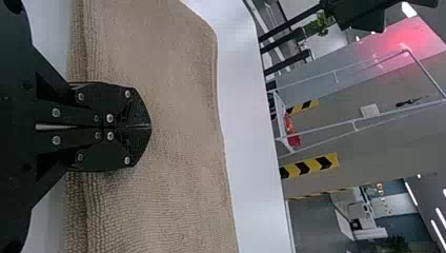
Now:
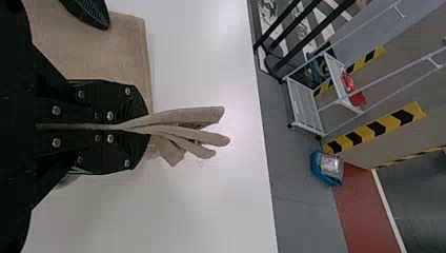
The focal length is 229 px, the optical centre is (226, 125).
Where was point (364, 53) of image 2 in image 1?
[302, 100]
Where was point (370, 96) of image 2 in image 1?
[304, 140]
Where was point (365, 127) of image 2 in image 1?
[293, 164]
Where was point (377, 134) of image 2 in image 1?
[301, 173]
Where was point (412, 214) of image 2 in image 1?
[306, 242]
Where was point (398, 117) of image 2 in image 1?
[320, 162]
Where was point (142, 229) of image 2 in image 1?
out of view
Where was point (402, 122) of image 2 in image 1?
[322, 167]
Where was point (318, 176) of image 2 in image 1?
hidden
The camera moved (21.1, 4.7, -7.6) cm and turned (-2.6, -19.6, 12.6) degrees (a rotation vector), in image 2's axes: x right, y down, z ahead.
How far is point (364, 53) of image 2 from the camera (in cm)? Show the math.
Same point in image 1: (302, 100)
Lens distortion: small
Without the rotation = (302, 100) rotated by (2.6, 19.6, -12.6) degrees = (394, 54)
Disparity in x = 394 - 364 = 30 px
Pixels from centre = 394 - 226 = 168 px
Depth = (focal length × move right - pixels from centre × move ahead) / disparity = (229 × 21.1 - 168 × (-7.6)) / 30 = (4831.9 - (-1276.8)) / 30 = 6108.7 / 30 = 203.6 cm
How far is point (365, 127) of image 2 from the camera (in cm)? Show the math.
Same point in image 1: (293, 164)
Lens distortion: small
Without the rotation = (293, 164) rotated by (2.6, 19.6, -12.6) degrees = (398, 132)
Disparity in x = 398 - 365 = 33 px
Pixels from centre = 398 - 226 = 172 px
Depth = (focal length × move right - pixels from centre × move ahead) / disparity = (229 × 21.1 - 172 × (-7.6)) / 33 = (4831.9 - (-1307.2)) / 33 = 6139.1 / 33 = 186.0 cm
